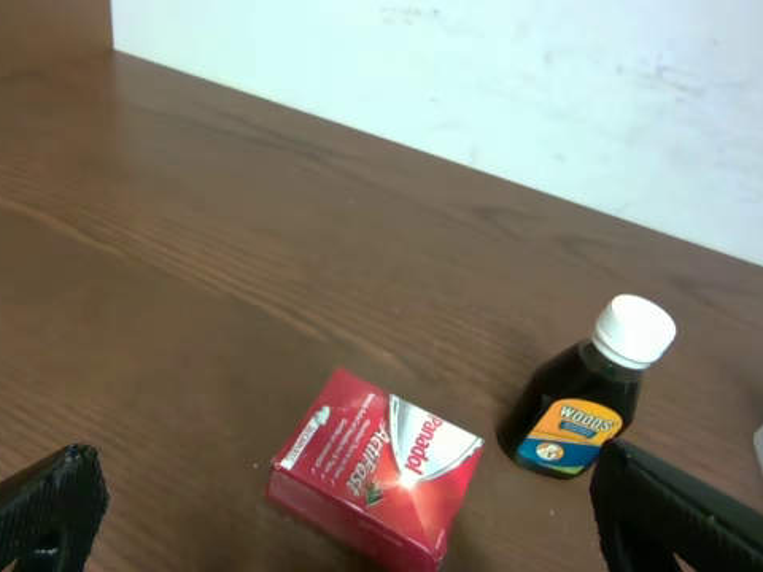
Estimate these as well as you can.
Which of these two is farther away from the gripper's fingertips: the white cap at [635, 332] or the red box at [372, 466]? the white cap
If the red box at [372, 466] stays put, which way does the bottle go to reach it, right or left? left
